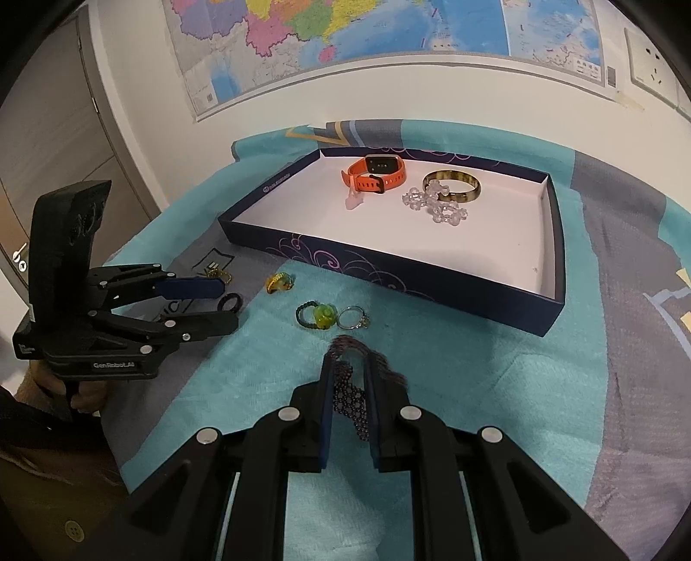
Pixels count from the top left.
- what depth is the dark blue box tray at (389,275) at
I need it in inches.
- 6.4in
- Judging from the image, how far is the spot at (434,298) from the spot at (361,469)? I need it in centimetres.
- 10.6cm
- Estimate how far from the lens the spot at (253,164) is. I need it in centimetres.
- 46.0cm
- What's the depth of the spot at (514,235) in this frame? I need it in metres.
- 0.183m
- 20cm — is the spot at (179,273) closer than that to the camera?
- no
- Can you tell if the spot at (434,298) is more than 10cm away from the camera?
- yes
